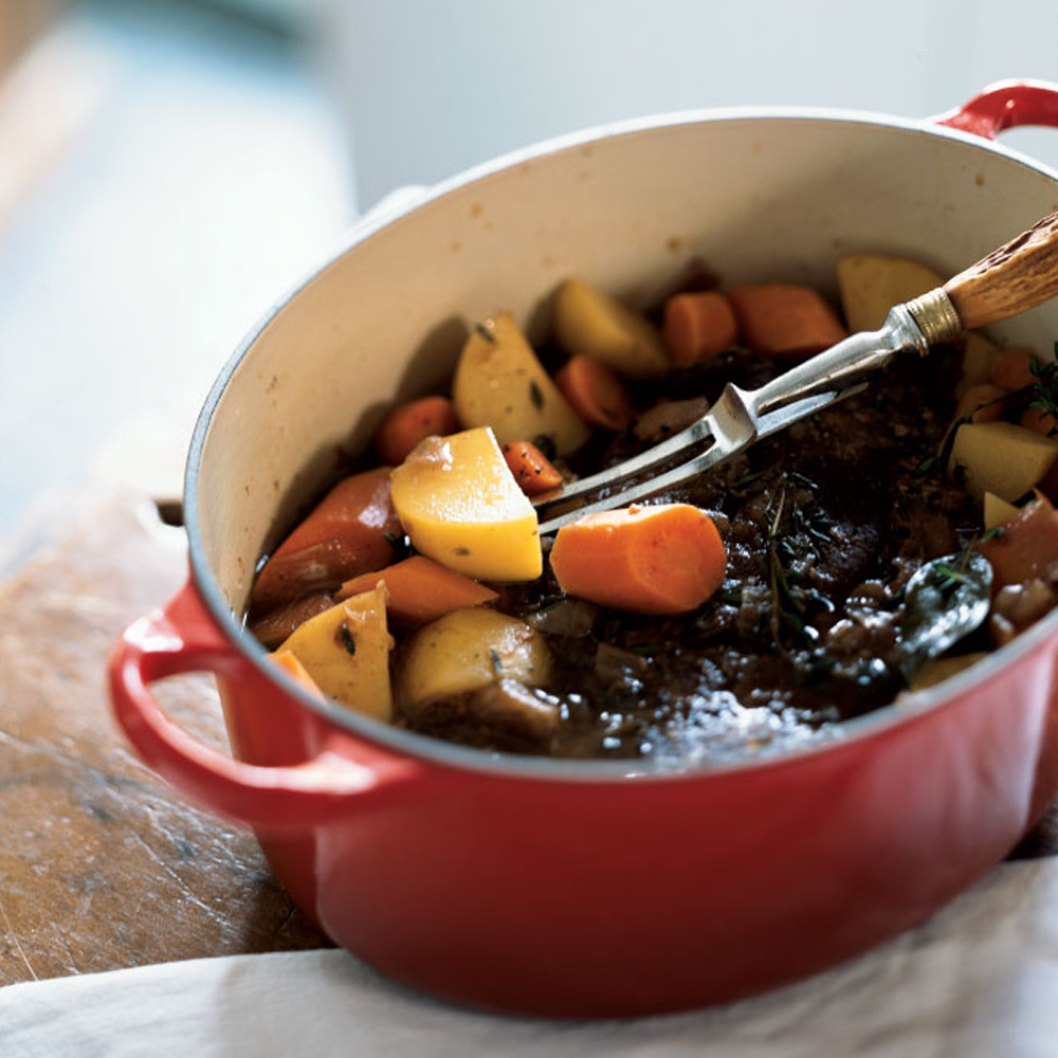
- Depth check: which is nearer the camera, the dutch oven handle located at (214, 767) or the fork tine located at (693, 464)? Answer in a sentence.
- Of the dutch oven handle located at (214, 767) and the fork tine located at (693, 464), the one in front from the camera's view is the dutch oven handle.
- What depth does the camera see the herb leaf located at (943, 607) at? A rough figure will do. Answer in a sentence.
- Looking through the camera, the herb leaf located at (943, 607) is about 576 millimeters away.
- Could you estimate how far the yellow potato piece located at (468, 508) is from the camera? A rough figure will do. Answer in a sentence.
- The range from the camera to the yellow potato piece located at (468, 508) is 634 millimeters.
